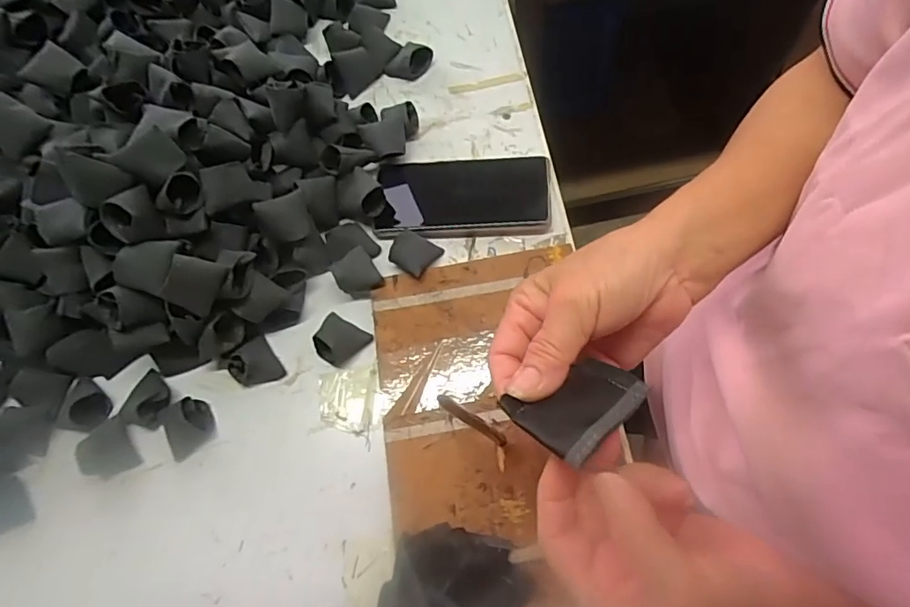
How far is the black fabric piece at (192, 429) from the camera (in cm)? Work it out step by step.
Endpoints: (176, 401), (200, 449)
Real span ≈ 4.3 cm
Apparent span = sqrt((200 - 176)^2 + (449 - 401)^2) = 54 px
Focal length ≈ 540 px
Depth = focal length * real span / apparent span = 540 * 4.3 / 54 = 43.0 cm
